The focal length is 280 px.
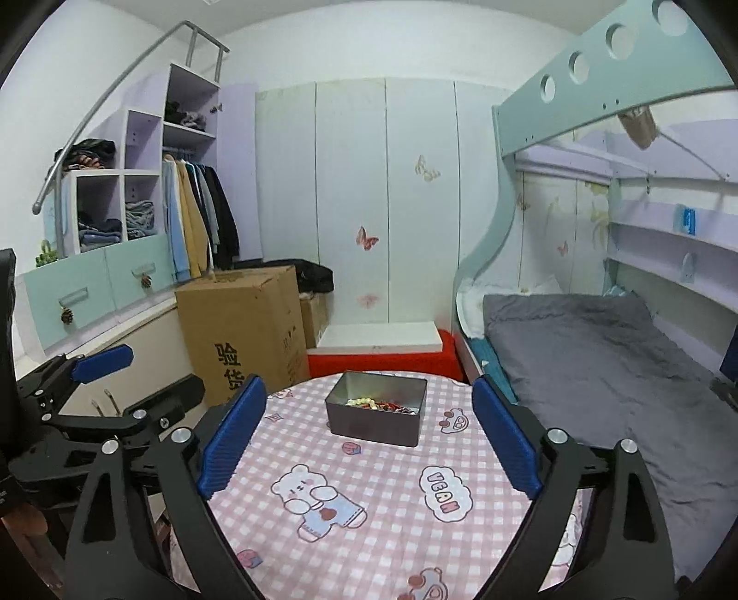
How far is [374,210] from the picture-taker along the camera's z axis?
58.87 inches

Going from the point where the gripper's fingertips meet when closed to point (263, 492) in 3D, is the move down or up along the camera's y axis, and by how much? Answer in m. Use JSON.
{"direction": "down", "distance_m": 0.219}

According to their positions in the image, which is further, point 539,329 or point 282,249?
point 282,249

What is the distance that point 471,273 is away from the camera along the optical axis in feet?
5.027

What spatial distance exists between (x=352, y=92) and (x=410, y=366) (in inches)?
59.65

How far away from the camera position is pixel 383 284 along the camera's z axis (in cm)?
161.7

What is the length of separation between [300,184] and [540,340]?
1441 mm

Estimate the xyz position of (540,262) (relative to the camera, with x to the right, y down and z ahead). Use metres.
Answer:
(1.043, -0.229, 1.487)

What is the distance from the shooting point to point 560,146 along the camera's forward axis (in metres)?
0.925

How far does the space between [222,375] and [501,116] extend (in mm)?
1849

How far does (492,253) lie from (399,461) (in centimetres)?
139.5

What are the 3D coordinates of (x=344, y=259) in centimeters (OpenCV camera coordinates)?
(-13.0, -23.1, 158.8)

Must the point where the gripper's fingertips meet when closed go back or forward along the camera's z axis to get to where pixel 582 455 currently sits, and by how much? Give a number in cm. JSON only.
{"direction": "back", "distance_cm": 7.2}

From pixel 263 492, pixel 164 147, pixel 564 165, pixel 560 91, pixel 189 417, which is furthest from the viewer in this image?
pixel 564 165

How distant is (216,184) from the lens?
1283 mm

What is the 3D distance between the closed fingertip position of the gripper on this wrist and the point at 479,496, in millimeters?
293

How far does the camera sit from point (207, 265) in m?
1.214

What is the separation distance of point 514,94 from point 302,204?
4.166 feet

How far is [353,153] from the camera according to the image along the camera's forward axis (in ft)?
4.613

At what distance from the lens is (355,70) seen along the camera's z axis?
1248mm

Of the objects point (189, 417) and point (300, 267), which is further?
point (300, 267)

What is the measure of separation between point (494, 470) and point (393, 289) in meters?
1.342

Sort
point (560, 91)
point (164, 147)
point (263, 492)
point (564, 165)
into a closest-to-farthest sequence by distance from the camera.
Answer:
point (263, 492) → point (560, 91) → point (164, 147) → point (564, 165)

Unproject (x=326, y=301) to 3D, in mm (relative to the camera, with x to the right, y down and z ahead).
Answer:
(-243, 4, 1661)

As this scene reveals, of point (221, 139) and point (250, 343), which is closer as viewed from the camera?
point (250, 343)

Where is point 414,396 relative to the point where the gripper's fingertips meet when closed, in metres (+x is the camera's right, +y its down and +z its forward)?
(0.078, 0.126, 0.330)

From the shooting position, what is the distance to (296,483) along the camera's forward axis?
0.318m
